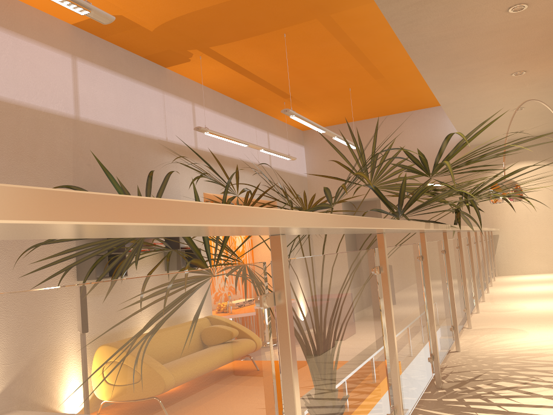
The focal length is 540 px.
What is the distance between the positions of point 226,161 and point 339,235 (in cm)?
392

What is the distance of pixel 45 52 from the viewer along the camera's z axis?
5.49 metres

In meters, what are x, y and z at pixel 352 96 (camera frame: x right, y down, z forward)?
(1.36, -2.00, 9.65)

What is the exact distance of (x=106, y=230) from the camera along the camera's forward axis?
585 millimetres

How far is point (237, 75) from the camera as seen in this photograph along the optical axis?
8013 millimetres

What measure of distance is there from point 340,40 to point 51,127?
12.3 ft

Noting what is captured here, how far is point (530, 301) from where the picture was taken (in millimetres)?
6313

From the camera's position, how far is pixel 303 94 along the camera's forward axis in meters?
9.28

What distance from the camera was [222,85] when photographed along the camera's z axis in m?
8.41

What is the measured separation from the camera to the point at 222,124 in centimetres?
873

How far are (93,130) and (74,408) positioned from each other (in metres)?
5.74

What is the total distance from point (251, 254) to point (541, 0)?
7259 mm

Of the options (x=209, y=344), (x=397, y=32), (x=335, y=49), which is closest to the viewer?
(x=209, y=344)

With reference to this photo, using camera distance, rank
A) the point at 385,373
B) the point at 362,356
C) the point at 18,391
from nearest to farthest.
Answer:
the point at 18,391, the point at 362,356, the point at 385,373

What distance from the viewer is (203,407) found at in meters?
0.93

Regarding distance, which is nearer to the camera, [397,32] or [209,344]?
[209,344]

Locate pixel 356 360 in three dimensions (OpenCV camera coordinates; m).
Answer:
(0.26, 0.50, 1.75)

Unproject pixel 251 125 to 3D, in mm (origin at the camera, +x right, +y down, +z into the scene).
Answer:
(-460, -1491, 9711)

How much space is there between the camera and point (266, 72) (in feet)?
26.1

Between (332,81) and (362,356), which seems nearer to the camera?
(362,356)

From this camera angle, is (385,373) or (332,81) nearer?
(385,373)

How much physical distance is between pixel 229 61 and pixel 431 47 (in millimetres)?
3232

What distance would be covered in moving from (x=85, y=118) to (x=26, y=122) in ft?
2.67
